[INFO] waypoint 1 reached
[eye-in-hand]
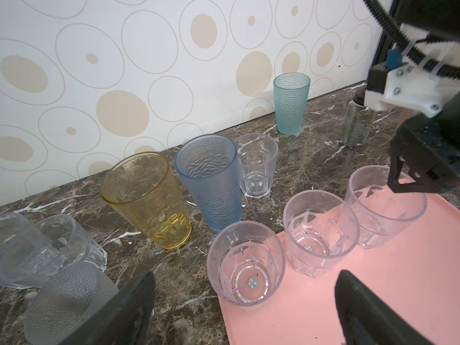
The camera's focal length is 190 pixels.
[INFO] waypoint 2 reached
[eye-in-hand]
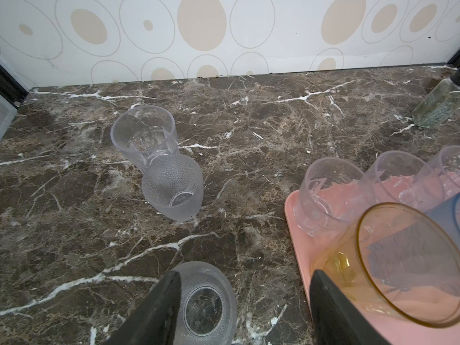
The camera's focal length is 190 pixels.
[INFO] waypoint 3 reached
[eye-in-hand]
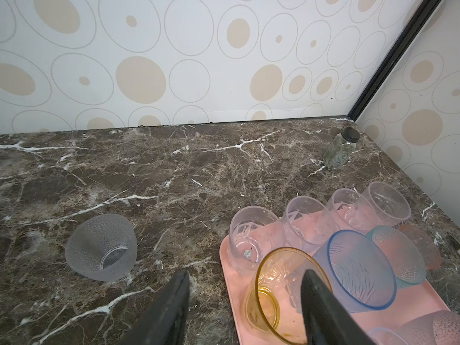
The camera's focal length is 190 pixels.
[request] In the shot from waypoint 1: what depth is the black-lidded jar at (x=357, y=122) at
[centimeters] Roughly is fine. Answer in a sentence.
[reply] It's about 37 centimetres away.
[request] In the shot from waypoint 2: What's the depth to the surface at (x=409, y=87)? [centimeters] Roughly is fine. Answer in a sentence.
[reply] It's 47 centimetres away.
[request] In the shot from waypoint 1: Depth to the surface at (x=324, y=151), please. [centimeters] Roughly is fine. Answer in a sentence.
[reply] Its depth is about 42 centimetres.
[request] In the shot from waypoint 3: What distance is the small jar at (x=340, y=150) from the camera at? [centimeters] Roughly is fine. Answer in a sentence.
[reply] I'd estimate 48 centimetres.
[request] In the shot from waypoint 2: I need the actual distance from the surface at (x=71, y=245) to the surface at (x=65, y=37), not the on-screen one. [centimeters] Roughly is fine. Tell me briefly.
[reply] 39 centimetres or so.
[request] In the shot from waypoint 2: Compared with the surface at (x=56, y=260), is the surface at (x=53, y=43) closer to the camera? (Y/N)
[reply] N
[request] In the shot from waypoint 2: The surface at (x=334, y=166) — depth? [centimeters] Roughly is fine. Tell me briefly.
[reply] Around 25 centimetres.
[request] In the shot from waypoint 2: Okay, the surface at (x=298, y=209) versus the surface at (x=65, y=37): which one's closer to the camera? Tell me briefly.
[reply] The surface at (x=298, y=209).
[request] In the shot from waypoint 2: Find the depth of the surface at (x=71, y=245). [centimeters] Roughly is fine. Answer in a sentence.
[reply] I'd say 29 centimetres.
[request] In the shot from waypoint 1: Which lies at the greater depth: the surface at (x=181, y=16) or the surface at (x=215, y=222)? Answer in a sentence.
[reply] The farther one is the surface at (x=181, y=16).
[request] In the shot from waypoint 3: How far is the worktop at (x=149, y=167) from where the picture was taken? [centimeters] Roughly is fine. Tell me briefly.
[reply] Around 44 centimetres.
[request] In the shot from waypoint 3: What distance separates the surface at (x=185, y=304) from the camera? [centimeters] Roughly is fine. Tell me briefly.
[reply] Roughly 9 centimetres.
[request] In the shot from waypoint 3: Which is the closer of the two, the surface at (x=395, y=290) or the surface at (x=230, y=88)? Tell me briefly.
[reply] The surface at (x=395, y=290).
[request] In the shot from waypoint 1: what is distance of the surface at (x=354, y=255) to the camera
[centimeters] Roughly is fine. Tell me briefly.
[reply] Looks like 27 centimetres.
